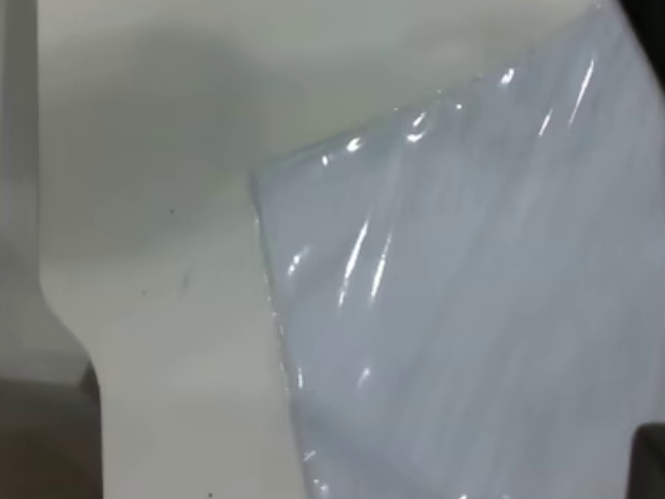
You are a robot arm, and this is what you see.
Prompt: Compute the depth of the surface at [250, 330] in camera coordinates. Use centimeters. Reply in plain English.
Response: It's 37.1cm away.

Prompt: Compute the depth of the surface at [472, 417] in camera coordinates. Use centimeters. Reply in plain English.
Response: It's 33.1cm away.

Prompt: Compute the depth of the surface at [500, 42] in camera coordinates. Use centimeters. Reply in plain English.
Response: It's 40.1cm away.

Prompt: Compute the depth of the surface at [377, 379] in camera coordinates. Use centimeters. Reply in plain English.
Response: It's 34.4cm away.

